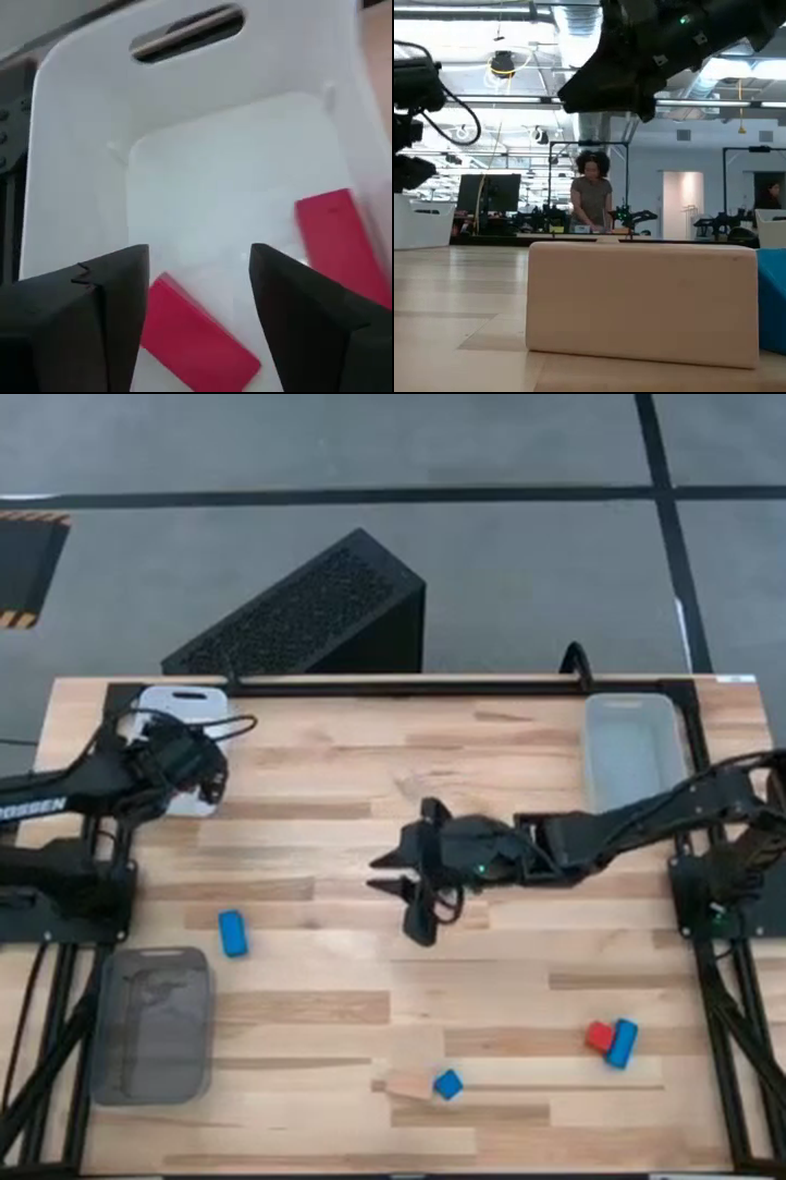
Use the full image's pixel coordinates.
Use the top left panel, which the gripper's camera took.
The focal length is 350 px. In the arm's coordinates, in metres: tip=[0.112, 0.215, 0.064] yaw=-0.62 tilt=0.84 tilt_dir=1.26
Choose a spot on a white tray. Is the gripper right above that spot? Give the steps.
White tray: pixel (76, 163)
Where the gripper would land: (237, 300)
Offset right in the picture ≈ -0.068 m
Offset up in the picture ≈ 0.064 m
Picture right, in the arm's axes = (cos(yaw), sin(yaw)) = (cos(-0.62), sin(-0.62)) = (0.814, -0.581)
Picture up, in the arm's axes = (-sin(yaw), cos(yaw)) = (0.581, 0.814)
Move = offset right × picture right + offset up × picture up = -0.068 × (0.814, -0.581) + 0.064 × (0.581, 0.814) = (-0.018, 0.092) m
Goal = tip + move = (0.112, 0.215) + (-0.018, 0.092) = (0.094, 0.307) m
Distance to move = √((-0.018)² + 0.092²) = 0.094 m
Lined up (within 0.02 m)? 0.094 ≥ 0.02, so no
